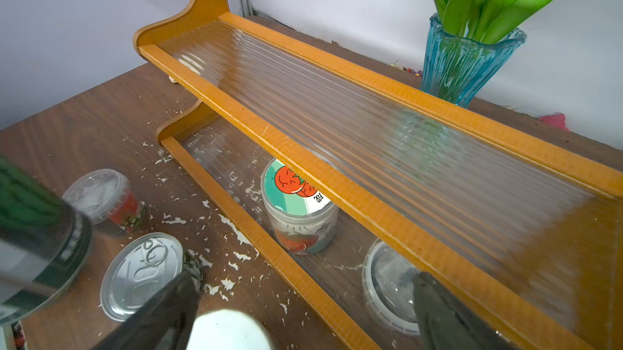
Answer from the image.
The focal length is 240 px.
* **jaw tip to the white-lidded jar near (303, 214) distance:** 12 centimeters
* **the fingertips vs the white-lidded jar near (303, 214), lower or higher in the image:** lower
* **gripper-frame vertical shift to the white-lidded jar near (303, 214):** down by 5 centimeters
